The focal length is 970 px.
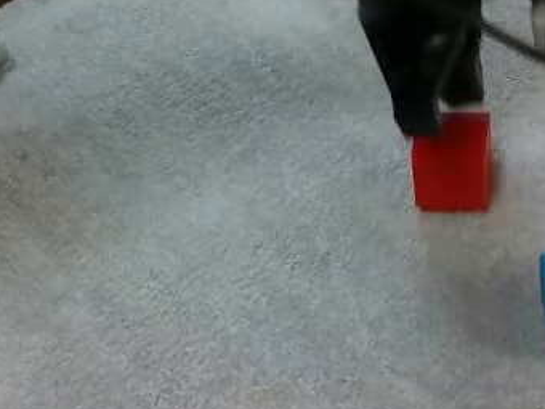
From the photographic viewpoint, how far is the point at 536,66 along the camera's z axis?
607 millimetres

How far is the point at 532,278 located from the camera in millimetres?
502

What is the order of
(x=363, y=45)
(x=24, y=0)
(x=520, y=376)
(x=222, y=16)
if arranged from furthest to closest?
1. (x=24, y=0)
2. (x=222, y=16)
3. (x=363, y=45)
4. (x=520, y=376)

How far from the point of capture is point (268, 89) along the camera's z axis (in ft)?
2.105

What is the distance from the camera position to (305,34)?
2.204 ft

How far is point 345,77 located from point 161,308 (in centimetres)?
20.2

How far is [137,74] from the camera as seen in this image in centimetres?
67.7

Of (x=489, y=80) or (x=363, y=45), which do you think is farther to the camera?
(x=363, y=45)

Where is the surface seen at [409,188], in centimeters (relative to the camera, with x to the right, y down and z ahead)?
(7.9, -0.9, 56.0)

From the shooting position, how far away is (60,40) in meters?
0.719

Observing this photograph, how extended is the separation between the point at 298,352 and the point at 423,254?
88mm

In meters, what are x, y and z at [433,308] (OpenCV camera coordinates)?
(0.083, 0.054, 0.501)

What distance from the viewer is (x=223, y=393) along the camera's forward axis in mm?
492

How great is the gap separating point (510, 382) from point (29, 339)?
25.8cm

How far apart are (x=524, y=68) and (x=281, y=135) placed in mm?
158

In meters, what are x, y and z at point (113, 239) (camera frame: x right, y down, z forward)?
(-0.094, 0.021, 0.578)

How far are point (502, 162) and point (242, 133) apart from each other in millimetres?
164

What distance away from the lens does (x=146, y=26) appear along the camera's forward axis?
28.02 inches

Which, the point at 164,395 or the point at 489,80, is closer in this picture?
the point at 164,395

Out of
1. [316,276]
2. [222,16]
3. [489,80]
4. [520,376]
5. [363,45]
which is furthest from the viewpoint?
[222,16]

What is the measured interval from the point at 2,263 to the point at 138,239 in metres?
0.082

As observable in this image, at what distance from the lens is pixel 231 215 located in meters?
0.572

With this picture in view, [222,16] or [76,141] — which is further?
[222,16]
